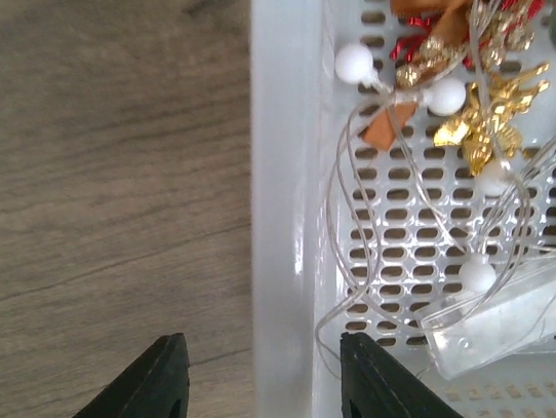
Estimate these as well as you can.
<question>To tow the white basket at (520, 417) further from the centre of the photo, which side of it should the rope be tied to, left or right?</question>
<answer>right</answer>
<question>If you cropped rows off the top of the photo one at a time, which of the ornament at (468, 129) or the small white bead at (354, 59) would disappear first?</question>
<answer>the small white bead</answer>
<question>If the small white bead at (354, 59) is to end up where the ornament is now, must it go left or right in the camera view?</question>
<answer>right</answer>
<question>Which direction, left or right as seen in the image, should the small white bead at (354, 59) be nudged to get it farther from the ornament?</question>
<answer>left</answer>
